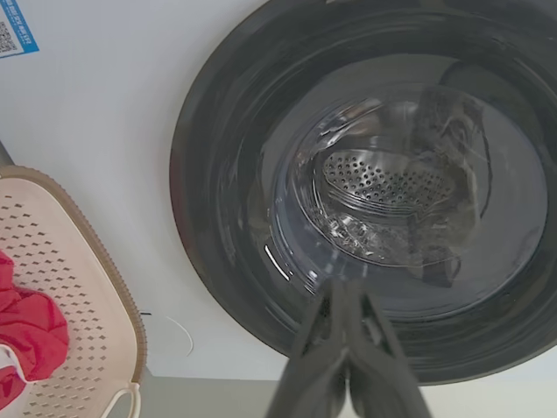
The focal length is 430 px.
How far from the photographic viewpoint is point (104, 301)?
0.593 metres

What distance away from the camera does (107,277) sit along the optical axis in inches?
22.51

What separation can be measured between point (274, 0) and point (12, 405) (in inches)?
20.43

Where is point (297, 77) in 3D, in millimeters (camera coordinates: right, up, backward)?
(18, 125, -412)

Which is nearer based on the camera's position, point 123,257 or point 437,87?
point 437,87

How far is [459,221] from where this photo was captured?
48.9cm

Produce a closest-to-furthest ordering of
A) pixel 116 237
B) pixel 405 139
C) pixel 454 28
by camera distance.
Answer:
pixel 454 28 → pixel 405 139 → pixel 116 237

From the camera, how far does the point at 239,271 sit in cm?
54.1

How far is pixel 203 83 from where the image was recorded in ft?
1.381

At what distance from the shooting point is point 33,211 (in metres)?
0.508

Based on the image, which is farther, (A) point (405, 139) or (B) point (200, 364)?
(B) point (200, 364)

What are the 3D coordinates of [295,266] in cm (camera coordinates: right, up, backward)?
(2.2, -7.4, -54.9)

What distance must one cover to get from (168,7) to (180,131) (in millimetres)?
114

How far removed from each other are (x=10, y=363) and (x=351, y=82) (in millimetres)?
459

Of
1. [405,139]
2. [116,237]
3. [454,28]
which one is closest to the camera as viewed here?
[454,28]

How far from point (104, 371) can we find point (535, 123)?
0.584 m

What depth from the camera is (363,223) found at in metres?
0.532

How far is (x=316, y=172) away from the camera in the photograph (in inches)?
19.69

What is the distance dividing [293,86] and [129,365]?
41.6 cm

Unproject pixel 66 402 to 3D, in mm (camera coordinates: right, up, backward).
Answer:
(-257, -237, -549)

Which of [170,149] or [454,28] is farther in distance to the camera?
[170,149]

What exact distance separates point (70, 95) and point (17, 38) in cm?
7.2

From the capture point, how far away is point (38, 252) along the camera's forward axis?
1.803ft
